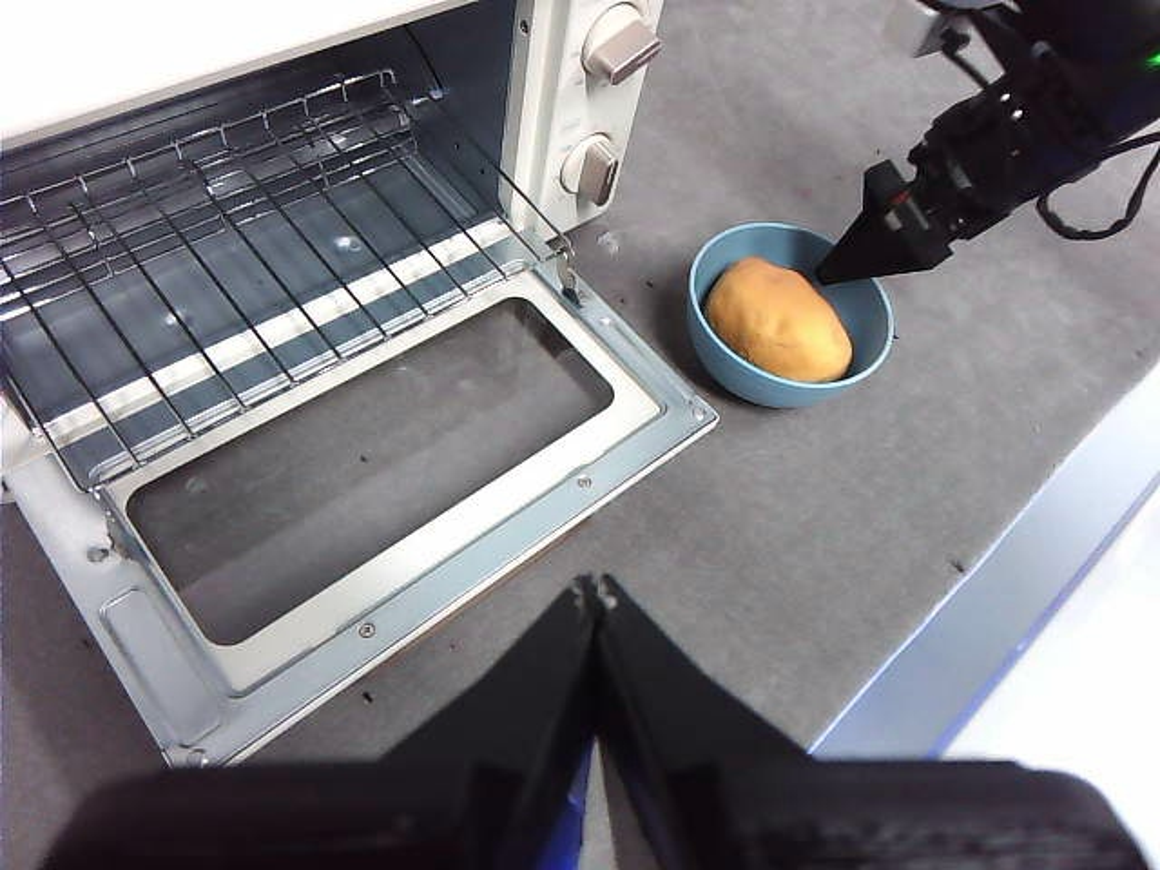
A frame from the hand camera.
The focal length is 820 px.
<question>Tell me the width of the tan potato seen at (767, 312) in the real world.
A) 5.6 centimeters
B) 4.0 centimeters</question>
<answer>A) 5.6 centimeters</answer>
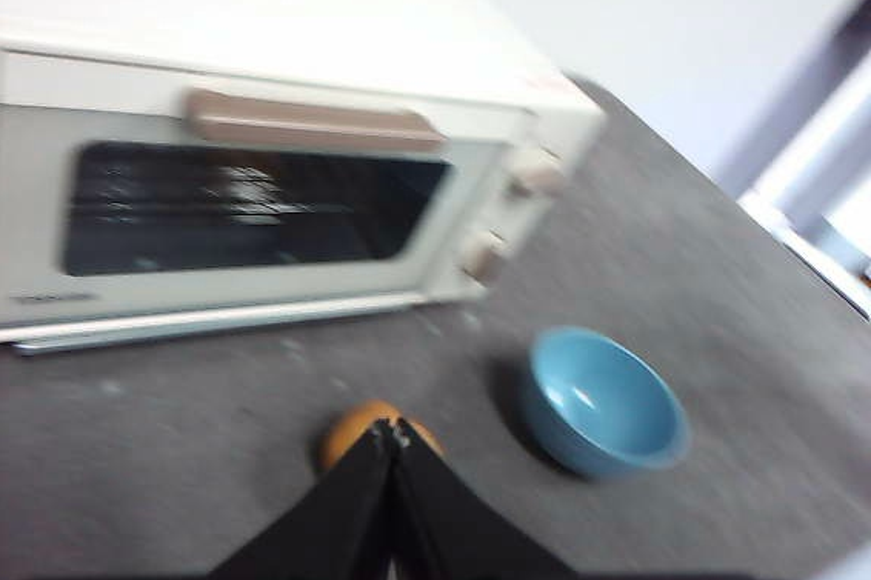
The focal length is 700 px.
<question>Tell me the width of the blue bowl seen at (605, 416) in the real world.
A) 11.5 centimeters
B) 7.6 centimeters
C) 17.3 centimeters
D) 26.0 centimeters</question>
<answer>A) 11.5 centimeters</answer>
